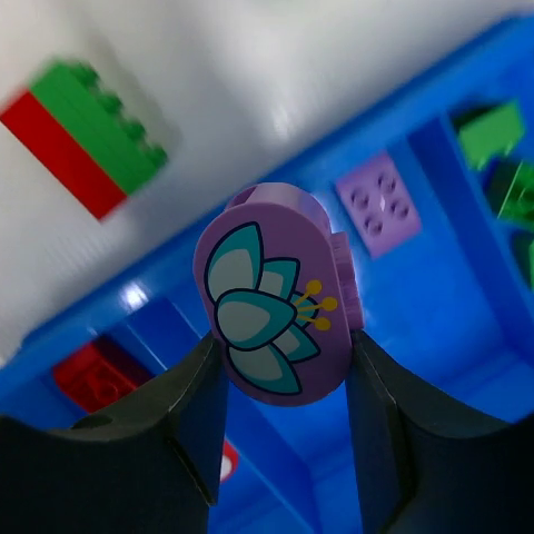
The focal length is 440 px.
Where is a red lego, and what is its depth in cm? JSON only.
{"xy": [99, 377], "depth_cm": 24.3}
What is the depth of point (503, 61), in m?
0.159
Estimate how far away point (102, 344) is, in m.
0.247
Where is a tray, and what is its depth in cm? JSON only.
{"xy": [454, 289], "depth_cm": 27.4}
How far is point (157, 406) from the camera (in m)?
0.079
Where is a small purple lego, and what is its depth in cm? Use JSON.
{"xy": [376, 203], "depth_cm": 23.1}
